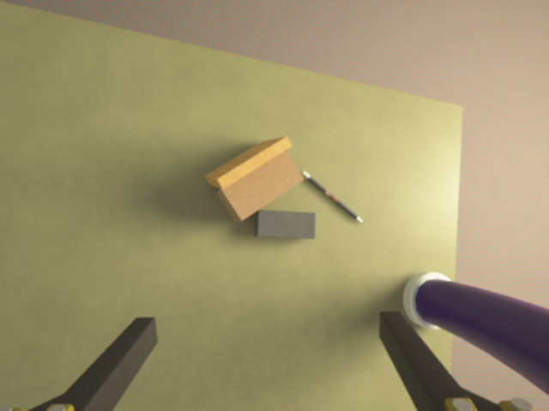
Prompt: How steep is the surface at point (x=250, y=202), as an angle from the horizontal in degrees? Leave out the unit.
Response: 0

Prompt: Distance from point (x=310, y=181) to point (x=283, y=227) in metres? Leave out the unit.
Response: 0.091

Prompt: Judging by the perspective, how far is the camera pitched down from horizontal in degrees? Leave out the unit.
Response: 76

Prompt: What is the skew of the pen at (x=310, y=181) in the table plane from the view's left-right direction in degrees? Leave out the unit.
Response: 38

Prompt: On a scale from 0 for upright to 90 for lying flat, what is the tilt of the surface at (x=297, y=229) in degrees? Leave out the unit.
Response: 90

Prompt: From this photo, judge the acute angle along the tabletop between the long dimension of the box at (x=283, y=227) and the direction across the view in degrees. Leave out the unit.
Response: 2

